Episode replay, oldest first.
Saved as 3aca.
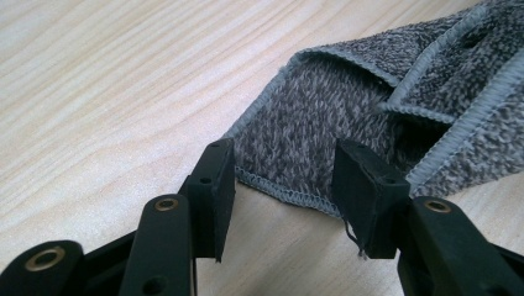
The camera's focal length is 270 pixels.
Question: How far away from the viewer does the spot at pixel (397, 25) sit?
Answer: ~15.0 centimetres

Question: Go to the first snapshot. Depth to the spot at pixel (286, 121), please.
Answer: ~12.1 centimetres

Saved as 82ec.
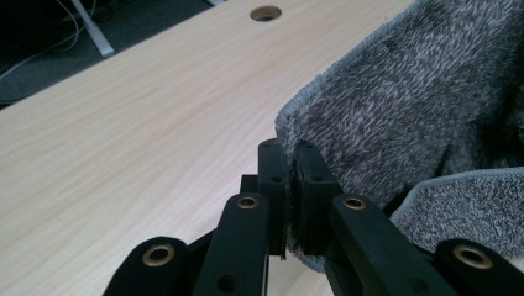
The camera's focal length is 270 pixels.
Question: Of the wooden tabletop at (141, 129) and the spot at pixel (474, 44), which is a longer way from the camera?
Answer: the wooden tabletop at (141, 129)

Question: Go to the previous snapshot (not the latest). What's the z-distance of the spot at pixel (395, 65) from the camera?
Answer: ~10.1 centimetres

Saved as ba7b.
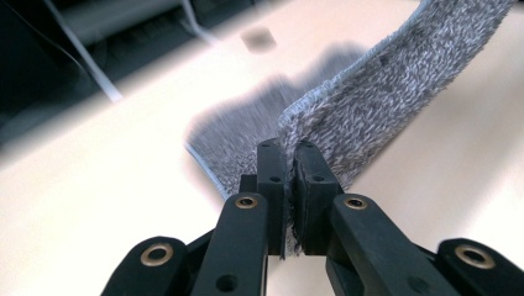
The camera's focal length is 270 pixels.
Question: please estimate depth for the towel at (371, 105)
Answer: ~14.1 centimetres

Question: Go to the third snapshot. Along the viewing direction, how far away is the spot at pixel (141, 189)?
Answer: ~25.0 centimetres

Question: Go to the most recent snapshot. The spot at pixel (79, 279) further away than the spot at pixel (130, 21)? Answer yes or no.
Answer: no

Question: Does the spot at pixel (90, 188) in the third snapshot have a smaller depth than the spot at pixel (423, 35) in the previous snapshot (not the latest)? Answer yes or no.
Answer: no

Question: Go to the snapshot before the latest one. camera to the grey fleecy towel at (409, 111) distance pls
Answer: ~16.2 centimetres

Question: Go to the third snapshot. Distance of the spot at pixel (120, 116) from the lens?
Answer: ~32.9 centimetres

